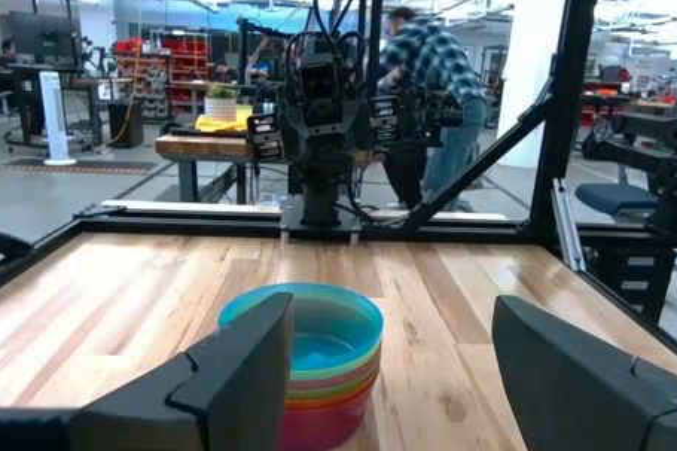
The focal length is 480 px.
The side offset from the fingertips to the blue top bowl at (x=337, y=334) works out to 1.1 inches left.
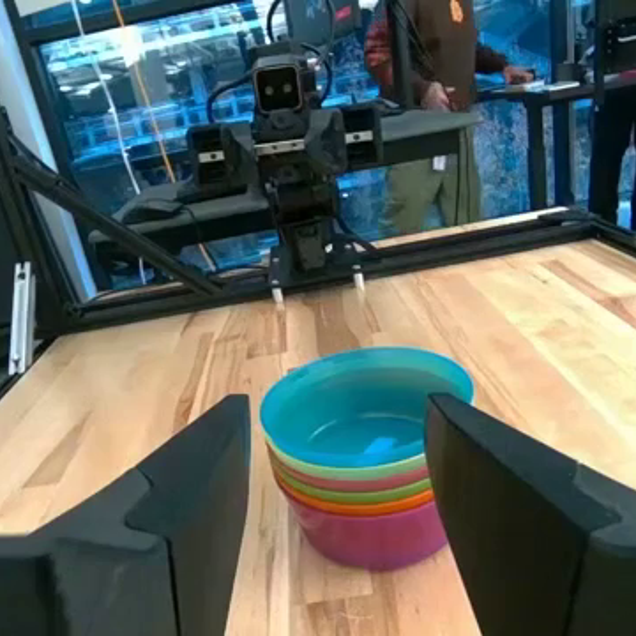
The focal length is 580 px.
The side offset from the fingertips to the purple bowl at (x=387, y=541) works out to 1.5 inches right.
